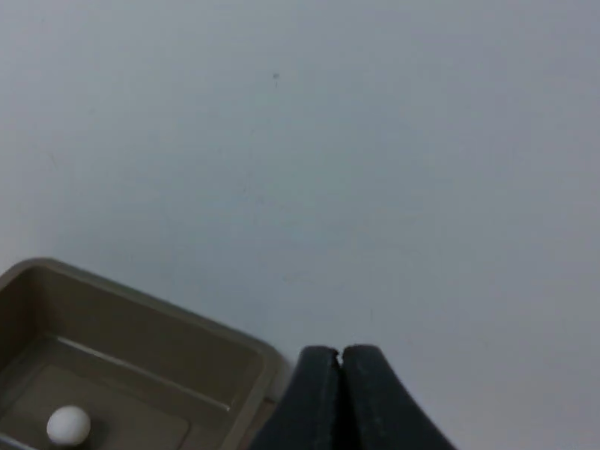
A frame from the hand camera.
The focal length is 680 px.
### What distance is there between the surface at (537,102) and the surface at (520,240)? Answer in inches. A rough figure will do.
5 inches.

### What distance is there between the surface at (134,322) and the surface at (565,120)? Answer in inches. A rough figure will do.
19 inches.

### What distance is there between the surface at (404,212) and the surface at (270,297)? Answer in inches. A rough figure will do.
7 inches.

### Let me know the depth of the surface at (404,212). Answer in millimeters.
517 millimeters.

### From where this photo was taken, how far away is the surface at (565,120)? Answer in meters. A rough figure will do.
0.42 meters.

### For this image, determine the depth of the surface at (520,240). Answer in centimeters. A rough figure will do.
49 centimeters.

